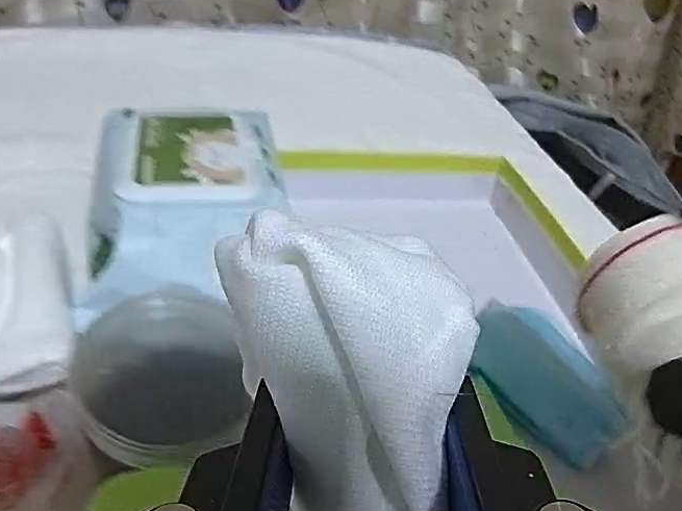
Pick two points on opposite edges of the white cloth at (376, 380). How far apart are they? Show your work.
Real size: about 3.2 cm
Opposite edges: (277, 405), (470, 357)
Size in the image = sqrt((470 - 277)^2 + (405 - 357)^2) = 199 px
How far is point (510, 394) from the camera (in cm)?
26.7
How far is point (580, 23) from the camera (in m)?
0.882
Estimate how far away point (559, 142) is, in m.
0.746
